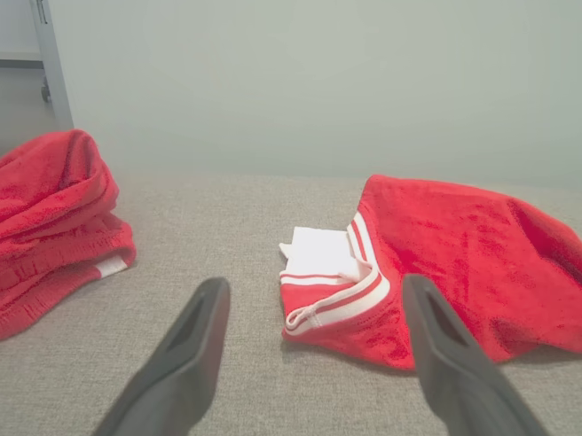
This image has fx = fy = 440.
> Can you estimate how far the point at <538, 122> is from the wall at <332, 51>?
roughly 392 mm
> In three-dimensional space, how far apart are the point at <187, 175> and the point at <135, 131>?
I'd say 367 mm.
> camera to the wall at <332, 51> distance pls
The wall at <332, 51> sits about 728 mm away.
> Can you see whether the point at <187, 175> or the point at <135, 131> is farther from the camera?
It's the point at <135, 131>.
> Estimate how far the point at <255, 36> lies from the point at <264, 102> in the physical scene.
I'd say 103 mm.
> For this image, determine the depth of the point at <264, 102>.
Looks like 771 mm.
> How far away from the viewer does the point at <254, 18> sit?
Approximately 709 mm.
> What is the depth value of the point at <255, 36>?
Close to 721 mm.
